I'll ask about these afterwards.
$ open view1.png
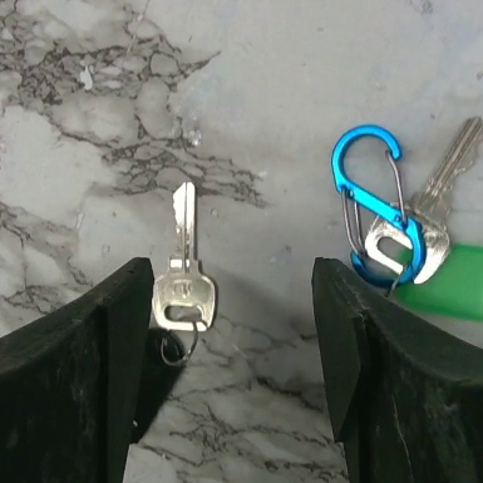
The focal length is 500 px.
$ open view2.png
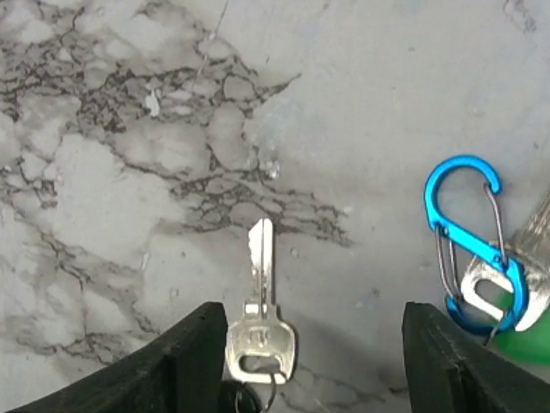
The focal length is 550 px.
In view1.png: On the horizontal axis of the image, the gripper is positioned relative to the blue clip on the left.
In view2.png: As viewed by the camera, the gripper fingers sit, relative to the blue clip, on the left.
